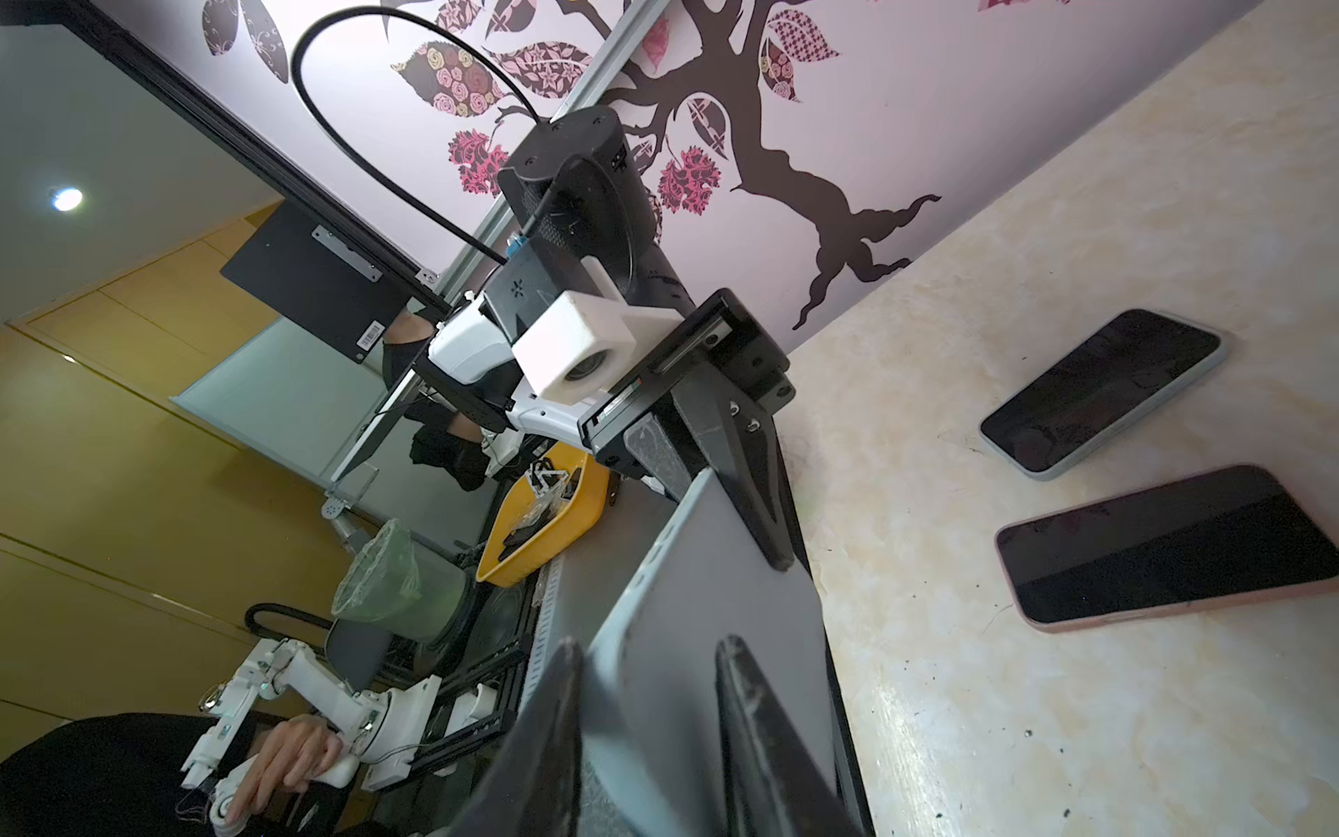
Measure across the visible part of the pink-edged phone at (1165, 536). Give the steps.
True span ≈ 7.5 cm
Endpoints: (1158, 486), (1177, 611)
Apparent span = sqrt((1177 - 1158)^2 + (611 - 486)^2) = 126 px
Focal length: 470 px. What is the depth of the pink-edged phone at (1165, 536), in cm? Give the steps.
Distance = focal length * true span / apparent span = 470 * 7.5 / 126 = 28.0 cm
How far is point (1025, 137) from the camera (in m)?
0.600
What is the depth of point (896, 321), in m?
0.587
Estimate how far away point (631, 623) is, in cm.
9.5
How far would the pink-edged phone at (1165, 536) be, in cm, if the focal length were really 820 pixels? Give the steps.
Distance = focal length * true span / apparent span = 820 * 7.5 / 126 = 48.8 cm
